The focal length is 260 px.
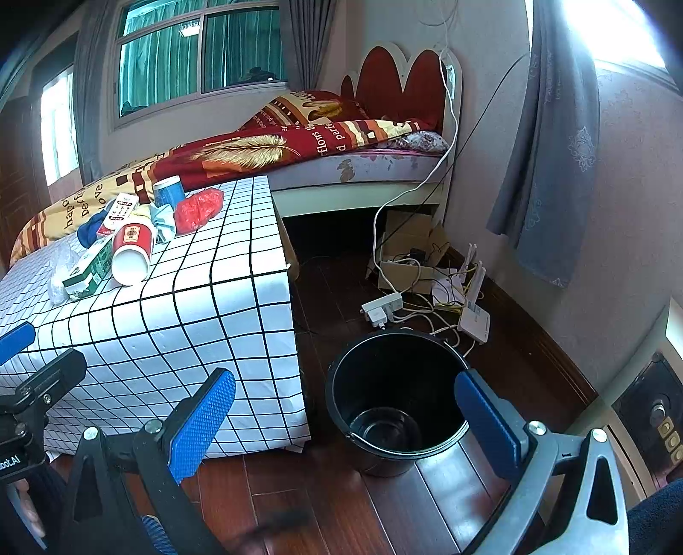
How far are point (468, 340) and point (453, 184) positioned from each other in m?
0.637

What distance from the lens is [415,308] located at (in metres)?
0.868

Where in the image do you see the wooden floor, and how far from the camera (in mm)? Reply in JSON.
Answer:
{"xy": [332, 299], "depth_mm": 921}

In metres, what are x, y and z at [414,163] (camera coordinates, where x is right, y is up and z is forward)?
(0.259, 0.481, 0.854)

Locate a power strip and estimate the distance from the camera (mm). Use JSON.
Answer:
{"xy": [382, 308], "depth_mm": 812}

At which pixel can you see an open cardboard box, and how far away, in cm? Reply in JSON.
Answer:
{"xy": [410, 252], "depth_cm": 108.6}

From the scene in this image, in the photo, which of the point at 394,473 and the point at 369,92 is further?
the point at 369,92

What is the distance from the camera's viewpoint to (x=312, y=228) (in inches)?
49.78

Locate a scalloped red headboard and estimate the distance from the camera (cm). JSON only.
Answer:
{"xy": [401, 81], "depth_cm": 96.7}

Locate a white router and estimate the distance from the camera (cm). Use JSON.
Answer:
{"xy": [474, 318], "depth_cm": 78.0}

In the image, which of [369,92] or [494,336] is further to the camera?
[369,92]

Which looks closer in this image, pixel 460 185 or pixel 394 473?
pixel 394 473

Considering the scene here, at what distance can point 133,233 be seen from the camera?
0.796 ft

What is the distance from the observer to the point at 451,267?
106.6 centimetres

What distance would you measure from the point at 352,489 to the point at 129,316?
50.6 centimetres

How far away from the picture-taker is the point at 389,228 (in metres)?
1.061

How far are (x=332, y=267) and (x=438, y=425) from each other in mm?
773

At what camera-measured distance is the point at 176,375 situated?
0.956ft

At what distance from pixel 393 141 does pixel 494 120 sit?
0.387m

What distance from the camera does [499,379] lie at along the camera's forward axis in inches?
25.07

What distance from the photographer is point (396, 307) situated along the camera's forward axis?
830mm

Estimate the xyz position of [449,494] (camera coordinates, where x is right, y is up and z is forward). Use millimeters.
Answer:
(226, -429, 406)
